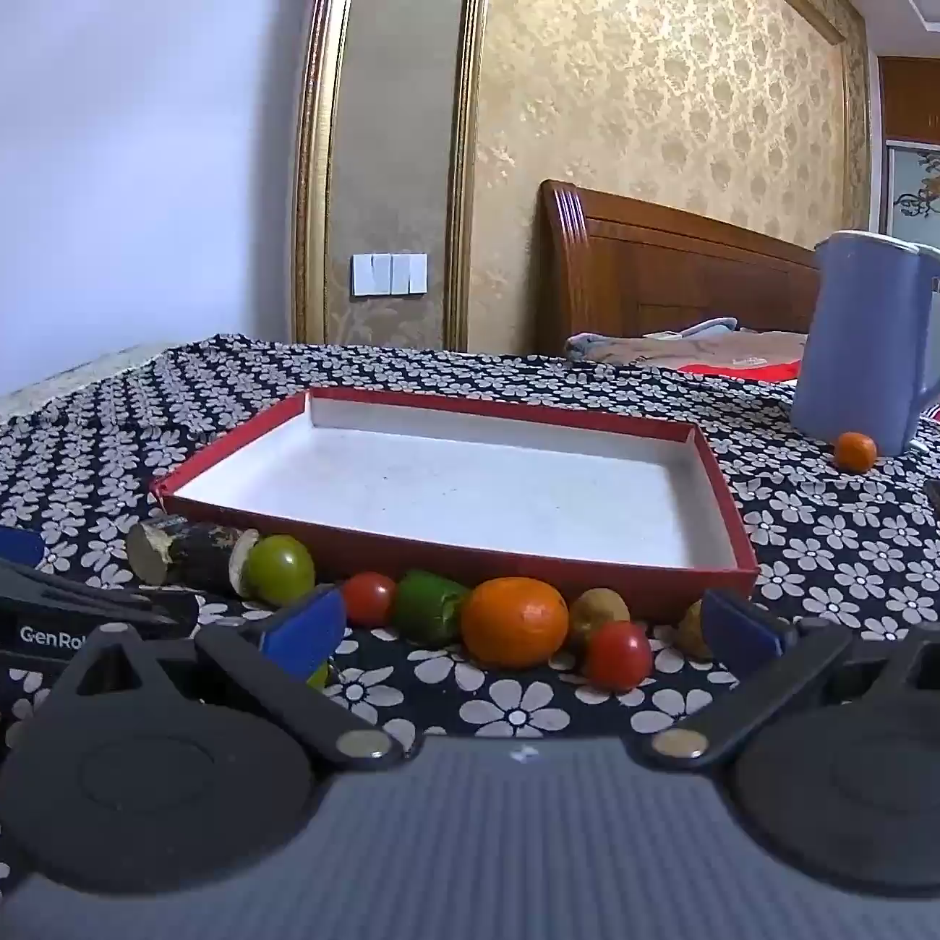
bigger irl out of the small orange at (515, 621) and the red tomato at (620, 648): the small orange
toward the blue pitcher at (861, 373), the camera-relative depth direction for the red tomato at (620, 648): farther
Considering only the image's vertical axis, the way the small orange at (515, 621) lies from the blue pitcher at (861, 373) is down.
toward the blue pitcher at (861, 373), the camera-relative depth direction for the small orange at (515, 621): farther
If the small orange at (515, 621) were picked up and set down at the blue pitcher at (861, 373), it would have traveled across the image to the right.
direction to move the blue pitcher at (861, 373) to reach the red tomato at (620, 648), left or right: left
